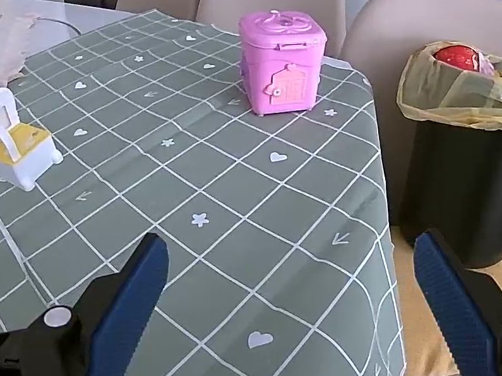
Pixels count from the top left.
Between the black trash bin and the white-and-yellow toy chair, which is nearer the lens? Going with the white-and-yellow toy chair.
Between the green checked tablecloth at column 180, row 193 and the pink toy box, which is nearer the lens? Going with the green checked tablecloth.
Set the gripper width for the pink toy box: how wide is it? Best guess: 8.3 centimetres.
